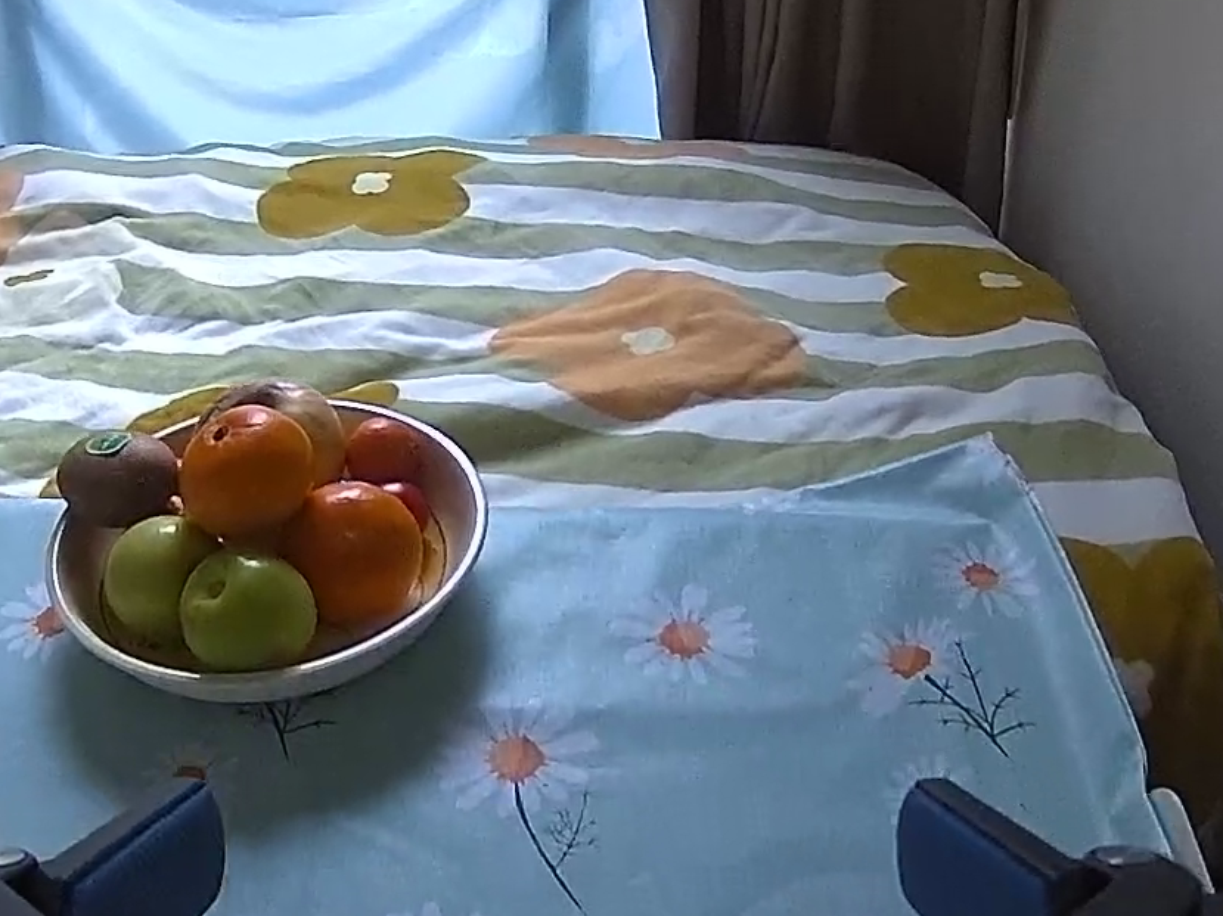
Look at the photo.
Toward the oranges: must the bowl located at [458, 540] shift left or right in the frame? left
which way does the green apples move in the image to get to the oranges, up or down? up
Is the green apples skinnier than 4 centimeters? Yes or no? no
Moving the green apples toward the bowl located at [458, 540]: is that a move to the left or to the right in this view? right
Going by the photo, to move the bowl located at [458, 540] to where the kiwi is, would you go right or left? left
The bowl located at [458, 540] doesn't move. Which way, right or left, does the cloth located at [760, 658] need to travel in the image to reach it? left
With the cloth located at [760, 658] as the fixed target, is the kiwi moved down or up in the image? down
